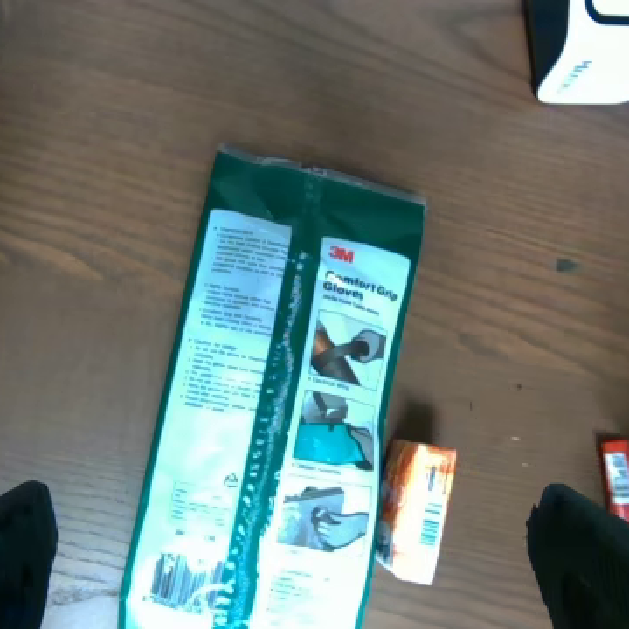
Input: How far must I translate sideways so my jaws align with the green glove package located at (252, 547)?
Output: left by 2.0 centimeters
Input: Can you tell me the distance from the gripper's fingers to the small orange box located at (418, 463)?
Output: 24.4 centimeters
Input: What distance along the pointing axis separates the jaws from the green glove package?
Output: 15.2 centimeters
Input: How much up or down, in tool terms, separates the jaws' aim from the green glove package?
Output: down by 17.9 centimeters
